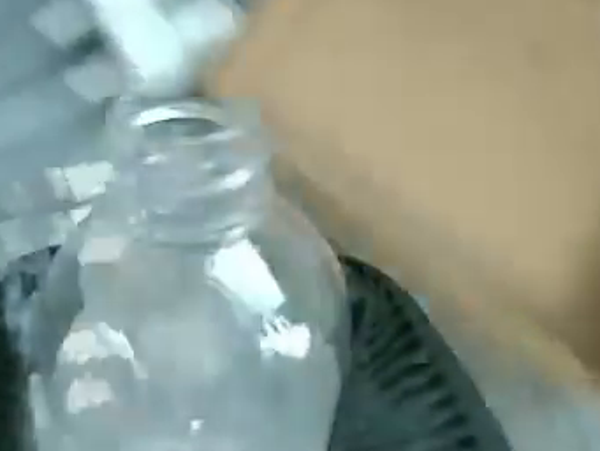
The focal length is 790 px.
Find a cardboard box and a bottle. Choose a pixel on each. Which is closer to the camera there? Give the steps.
Cardboard box: at (542, 159), depth ≈ 26.3 cm
Bottle: at (187, 335), depth ≈ 10.9 cm
Depths: 10.9 < 26.3
Closer to the camera: bottle
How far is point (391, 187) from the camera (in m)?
0.26
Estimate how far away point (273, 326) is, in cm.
11.0
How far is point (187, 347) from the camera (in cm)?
10.9
